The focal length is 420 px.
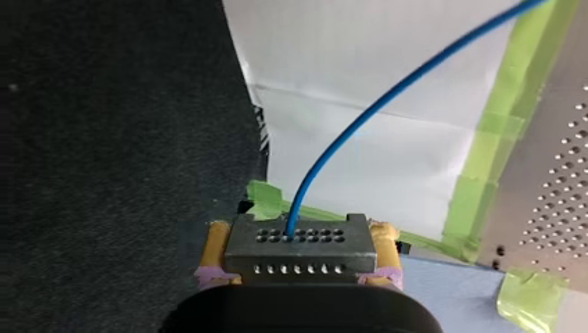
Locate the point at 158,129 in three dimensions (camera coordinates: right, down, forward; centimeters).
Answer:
(-14.3, -5.1, 43.7)

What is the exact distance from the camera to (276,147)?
0.612 metres

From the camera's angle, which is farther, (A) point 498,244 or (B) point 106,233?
(A) point 498,244

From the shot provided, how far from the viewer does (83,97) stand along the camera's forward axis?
1.231ft

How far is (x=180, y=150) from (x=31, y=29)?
0.575 feet

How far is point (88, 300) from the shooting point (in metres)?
0.384

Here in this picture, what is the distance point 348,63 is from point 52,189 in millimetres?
317

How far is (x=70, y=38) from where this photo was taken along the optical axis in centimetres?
37.0

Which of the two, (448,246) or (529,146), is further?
(448,246)

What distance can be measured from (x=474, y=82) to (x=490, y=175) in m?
0.119

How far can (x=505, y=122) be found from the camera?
0.424 m

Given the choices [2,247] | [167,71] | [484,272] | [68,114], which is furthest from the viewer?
[484,272]

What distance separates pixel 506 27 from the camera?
1.199 ft

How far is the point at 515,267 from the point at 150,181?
0.470m

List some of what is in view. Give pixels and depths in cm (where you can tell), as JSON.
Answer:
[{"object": "dark grey connector block", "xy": [301, 244]}, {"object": "blue cable", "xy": [333, 146]}, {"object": "white sheet", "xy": [375, 82], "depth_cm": 46.2}]

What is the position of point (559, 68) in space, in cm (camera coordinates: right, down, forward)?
(23.3, -9.7, 37.0)

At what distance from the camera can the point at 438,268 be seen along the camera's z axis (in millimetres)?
593

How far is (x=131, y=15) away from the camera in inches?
16.59
